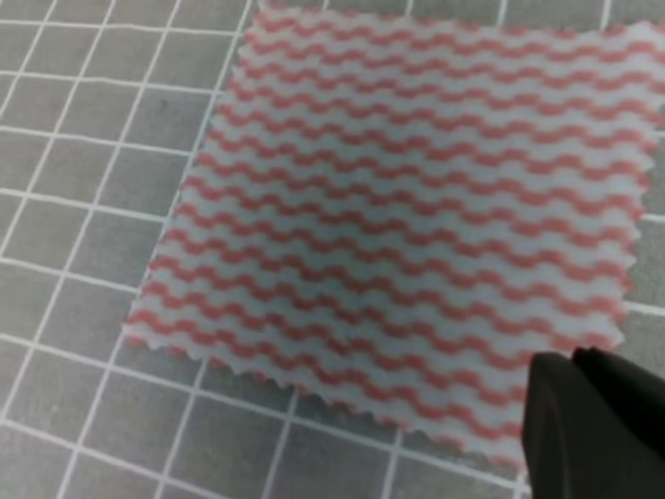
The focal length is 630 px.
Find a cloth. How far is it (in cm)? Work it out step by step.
Pixel: (407, 212)
Endpoints: (210, 122), (633, 261)
Apparent size = √((633 - 210)² + (261 - 122)²) = 445 px
Real size ≈ 21.4 cm
Depth = focal length × real size / apparent size = 630 × 21.4 / 445 = 30.3 cm
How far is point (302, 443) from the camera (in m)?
0.27
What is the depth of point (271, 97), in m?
0.33
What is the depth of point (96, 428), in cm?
29.4
